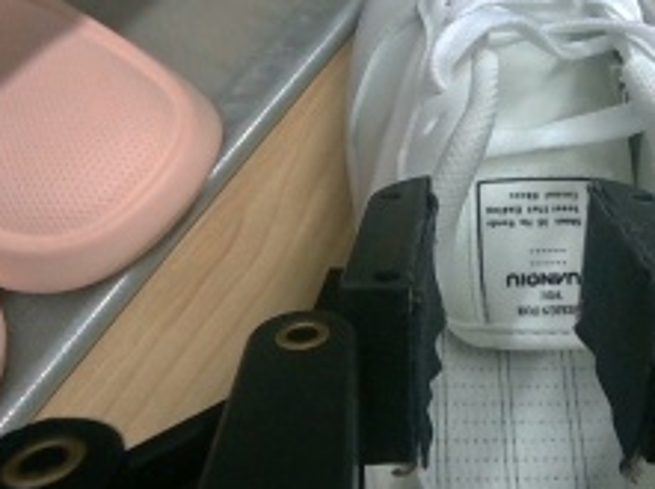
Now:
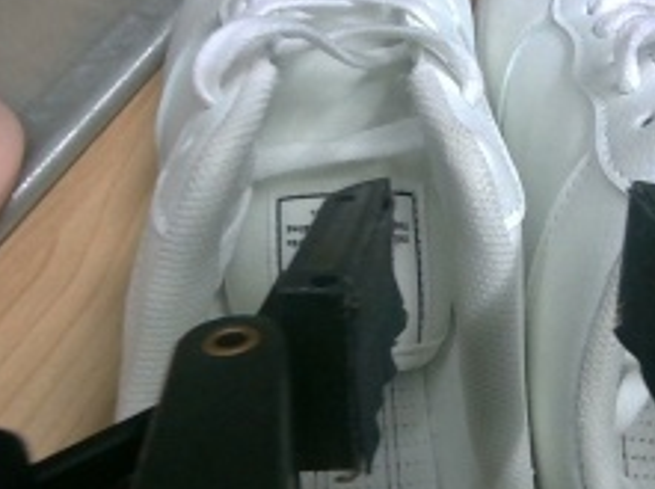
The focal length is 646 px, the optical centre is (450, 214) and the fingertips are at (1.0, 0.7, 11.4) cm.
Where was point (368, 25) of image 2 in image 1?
[569, 19]
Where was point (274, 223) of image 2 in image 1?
[474, 205]
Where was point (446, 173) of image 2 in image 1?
out of view
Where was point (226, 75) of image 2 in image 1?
[456, 63]
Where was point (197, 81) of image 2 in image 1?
[433, 69]
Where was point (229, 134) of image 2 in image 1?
[478, 115]
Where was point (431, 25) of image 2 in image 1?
[629, 18]
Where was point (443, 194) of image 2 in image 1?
out of view
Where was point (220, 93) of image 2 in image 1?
[450, 80]
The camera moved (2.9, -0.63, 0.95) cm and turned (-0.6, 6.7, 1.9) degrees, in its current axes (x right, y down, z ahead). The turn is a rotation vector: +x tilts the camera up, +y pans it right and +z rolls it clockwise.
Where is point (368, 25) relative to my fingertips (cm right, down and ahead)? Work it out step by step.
Same point in image 1: (569, 19)
Lens distortion: small
With the camera's turn undone = (569, 19) rotated by (0.6, -6.7, -1.9) degrees = (486, 12)
Shift in x = 486 − 368 = 118 px
Pixels from centre = 486 − 450 = 36 px
Depth = (focal length × move right − pixels from centre × move ahead) / shift = (646 × 2.9 − 36 × 0.95) / 118 = (1873.4 − 34.2) / 118 = 1839.2 / 118 = 15.6 cm
Right of the camera = (x − centre x) × depth / focal length = (368 − 450) × 15.6 / 646 = -2.0 cm
Down from the camera = (y − centre y) × depth / focal length = (25 − 214) × 15.6 / 646 = -4.6 cm
Offset = (right, down, depth) − fingertips = (-2.0, -4.6, 15.6) − (1.0, 0.7, 11.4) = (-3.0, -5.3, 4.2) cm
Between the fingers? no
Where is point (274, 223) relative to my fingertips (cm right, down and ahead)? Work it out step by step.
Same point in image 1: (474, 205)
Lens distortion: small
With the camera's turn undone = (474, 205) rotated by (0.6, -6.7, -1.9) degrees = (398, 199)
Shift in x = 398 − 274 = 124 px
Pixels from centre = 398 − 450 = -52 px
Depth = (focal length × move right − pixels from centre × move ahead) / shift = (646 × 2.9 − (-52) × 0.95) / 124 = (1873.4 − (-49.4)) / 124 = 1922.8 / 124 = 15.5 cm
Right of the camera = (x − centre x) × depth / focal length = (274 − 450) × 15.5 / 646 = -4.2 cm
Down from the camera = (y − centre y) × depth / focal length = (223 − 214) × 15.5 / 646 = 0.2 cm
Offset = (right, down, depth) − fingertips = (-4.2, 0.2, 15.5) − (1.0, 0.7, 11.4) = (-5.2, -0.5, 4.1) cm
Between the fingers? no
